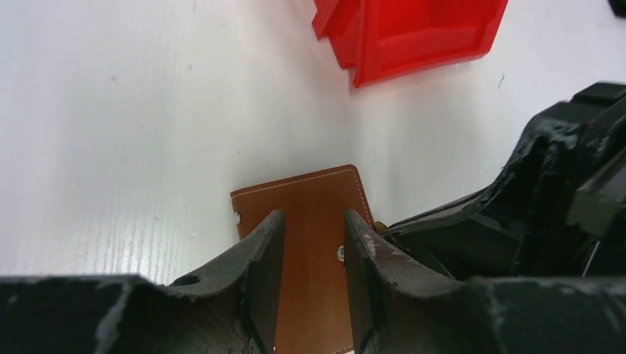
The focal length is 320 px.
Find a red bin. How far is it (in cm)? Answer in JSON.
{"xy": [396, 37], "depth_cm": 19.6}
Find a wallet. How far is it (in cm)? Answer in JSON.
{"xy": [314, 195], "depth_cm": 19.7}
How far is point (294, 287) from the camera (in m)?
0.182
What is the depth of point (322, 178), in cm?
20.0
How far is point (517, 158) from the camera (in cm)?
8.7
